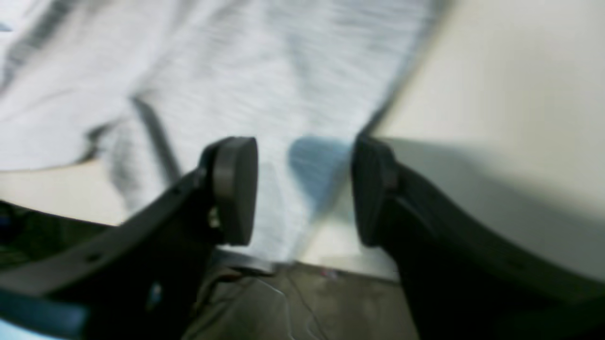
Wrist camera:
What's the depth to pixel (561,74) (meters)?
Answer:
It's roughly 0.081 m from the lens.
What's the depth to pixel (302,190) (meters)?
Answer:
It's roughly 0.135 m from the lens.
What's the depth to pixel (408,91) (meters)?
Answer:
It's roughly 0.101 m from the lens.
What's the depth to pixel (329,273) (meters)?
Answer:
It's roughly 0.144 m from the lens.
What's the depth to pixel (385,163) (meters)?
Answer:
It's roughly 0.079 m from the lens.
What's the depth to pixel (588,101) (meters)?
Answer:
It's roughly 0.080 m from the lens.
